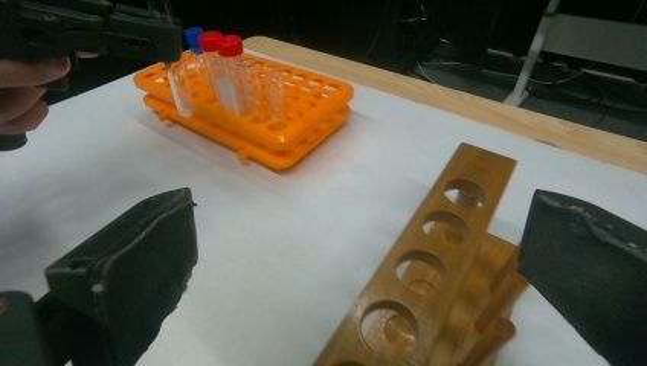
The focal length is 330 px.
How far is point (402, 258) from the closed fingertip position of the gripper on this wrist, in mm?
60

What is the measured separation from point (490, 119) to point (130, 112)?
0.46 metres

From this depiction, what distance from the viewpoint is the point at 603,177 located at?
1.011 ft

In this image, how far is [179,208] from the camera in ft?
0.25

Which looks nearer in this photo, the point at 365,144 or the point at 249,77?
the point at 249,77

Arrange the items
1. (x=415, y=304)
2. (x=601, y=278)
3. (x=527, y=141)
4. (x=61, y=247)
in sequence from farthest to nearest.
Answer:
(x=527, y=141), (x=61, y=247), (x=415, y=304), (x=601, y=278)

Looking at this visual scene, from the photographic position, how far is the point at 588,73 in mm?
1684

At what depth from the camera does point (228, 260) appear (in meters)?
0.26

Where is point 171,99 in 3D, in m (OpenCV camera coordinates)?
(-0.166, -0.091, 0.363)

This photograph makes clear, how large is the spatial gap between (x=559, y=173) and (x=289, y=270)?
27.1 centimetres

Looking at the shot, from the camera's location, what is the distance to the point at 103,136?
15.21 inches

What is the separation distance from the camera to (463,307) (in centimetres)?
20.7

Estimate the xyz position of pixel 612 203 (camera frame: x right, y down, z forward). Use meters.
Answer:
(0.250, 0.018, 0.284)

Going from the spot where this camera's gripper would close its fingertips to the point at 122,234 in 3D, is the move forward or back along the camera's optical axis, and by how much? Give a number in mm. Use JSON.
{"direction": "back", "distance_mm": 49}

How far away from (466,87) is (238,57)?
1682 mm

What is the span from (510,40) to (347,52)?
38.99 inches

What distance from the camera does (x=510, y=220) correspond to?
0.905ft

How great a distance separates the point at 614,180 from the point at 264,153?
32.6cm

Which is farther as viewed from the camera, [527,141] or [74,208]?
[527,141]

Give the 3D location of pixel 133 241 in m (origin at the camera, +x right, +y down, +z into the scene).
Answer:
(-0.036, 0.011, 0.062)

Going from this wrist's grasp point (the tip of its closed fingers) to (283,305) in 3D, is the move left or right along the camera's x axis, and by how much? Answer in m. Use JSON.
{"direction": "left", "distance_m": 0.036}

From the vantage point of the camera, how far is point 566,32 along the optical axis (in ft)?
4.39

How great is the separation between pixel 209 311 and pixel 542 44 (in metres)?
1.67

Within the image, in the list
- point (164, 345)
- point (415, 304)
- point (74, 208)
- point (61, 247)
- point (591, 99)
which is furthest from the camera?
point (591, 99)

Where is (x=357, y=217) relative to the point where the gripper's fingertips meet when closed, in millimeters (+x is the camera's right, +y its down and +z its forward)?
(21, 23, 172)

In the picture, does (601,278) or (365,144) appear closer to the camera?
(601,278)

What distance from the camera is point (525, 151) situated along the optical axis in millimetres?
339
